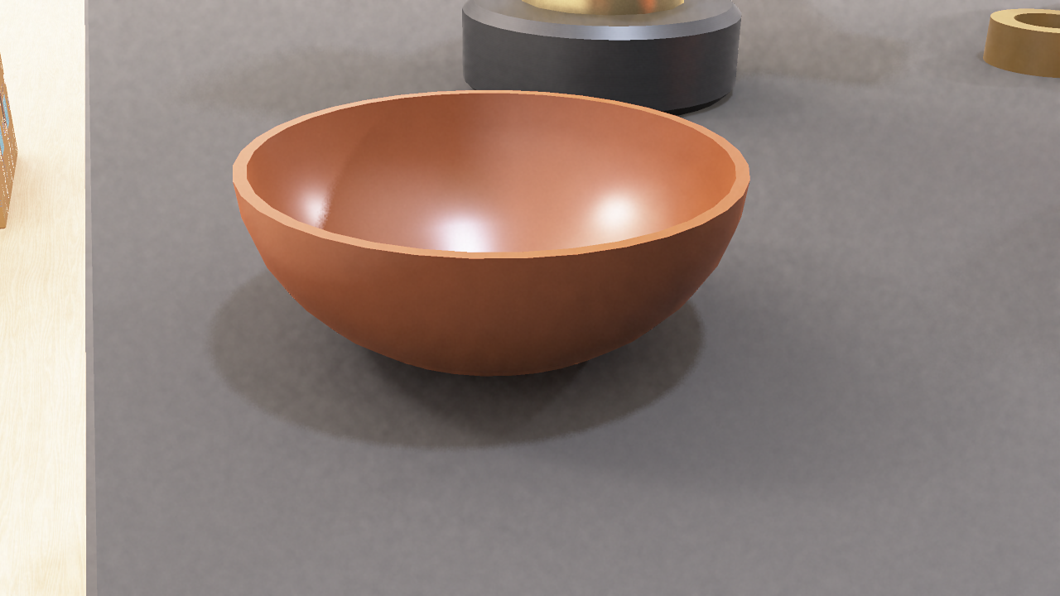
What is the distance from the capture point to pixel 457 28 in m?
0.575

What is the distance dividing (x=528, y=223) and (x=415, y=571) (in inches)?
5.29

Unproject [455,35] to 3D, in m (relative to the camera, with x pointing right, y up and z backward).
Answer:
(-0.036, 0.125, -0.562)

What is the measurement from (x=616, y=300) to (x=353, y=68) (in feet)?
1.007

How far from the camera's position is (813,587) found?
19.7 cm

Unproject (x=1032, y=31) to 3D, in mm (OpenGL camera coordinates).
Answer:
(213, 114, -502)

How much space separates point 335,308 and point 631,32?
0.742ft

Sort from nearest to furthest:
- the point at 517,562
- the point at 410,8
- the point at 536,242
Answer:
the point at 517,562
the point at 536,242
the point at 410,8

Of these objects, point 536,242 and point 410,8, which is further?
point 410,8

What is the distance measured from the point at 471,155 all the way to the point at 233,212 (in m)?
0.079

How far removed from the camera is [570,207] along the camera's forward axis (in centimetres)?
31.3

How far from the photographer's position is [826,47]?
55.0 centimetres

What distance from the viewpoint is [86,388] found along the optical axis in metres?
0.257

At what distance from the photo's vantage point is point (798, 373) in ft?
0.866

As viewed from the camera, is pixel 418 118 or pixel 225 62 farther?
pixel 225 62

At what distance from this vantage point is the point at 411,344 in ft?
0.767

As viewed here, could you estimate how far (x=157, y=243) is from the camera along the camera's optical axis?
327 millimetres
